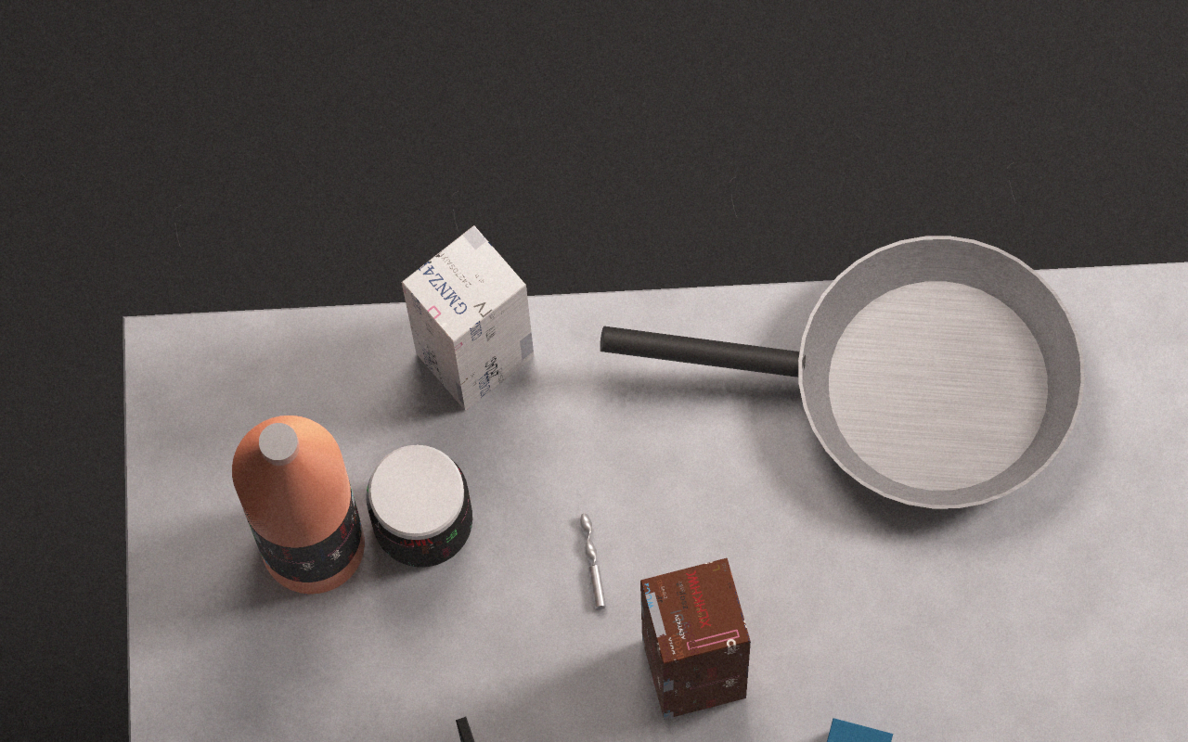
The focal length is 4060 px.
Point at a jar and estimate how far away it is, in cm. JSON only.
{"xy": [419, 505], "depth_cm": 332.3}
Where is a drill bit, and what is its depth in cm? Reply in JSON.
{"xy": [593, 567], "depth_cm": 339.5}
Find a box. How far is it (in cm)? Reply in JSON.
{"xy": [469, 317], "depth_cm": 326.5}
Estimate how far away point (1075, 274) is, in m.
3.473
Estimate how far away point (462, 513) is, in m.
3.340
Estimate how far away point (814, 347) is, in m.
3.426
